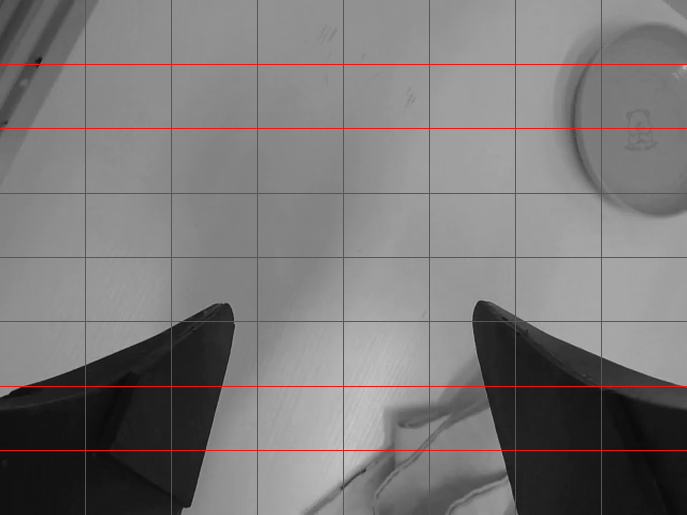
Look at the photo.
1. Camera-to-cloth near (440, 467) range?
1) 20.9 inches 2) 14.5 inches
2)
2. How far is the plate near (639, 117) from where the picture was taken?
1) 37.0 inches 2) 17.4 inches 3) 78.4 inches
2)
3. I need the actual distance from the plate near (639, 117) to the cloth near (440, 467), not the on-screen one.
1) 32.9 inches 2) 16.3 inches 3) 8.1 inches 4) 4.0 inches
2)
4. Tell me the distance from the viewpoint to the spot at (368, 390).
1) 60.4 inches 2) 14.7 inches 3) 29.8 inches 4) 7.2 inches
2)
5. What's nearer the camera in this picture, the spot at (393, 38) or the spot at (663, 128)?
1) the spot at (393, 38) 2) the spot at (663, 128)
1)
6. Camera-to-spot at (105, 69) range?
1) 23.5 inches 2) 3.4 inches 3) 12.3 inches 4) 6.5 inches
3)
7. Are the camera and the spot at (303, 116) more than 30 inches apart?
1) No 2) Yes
1)
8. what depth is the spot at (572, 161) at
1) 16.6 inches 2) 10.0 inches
1)
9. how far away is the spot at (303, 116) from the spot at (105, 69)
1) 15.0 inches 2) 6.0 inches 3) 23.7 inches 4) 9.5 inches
2)
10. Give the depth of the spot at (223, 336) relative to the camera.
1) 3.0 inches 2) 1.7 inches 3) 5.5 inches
3)
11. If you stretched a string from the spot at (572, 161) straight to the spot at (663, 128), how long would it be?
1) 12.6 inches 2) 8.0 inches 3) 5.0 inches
3)
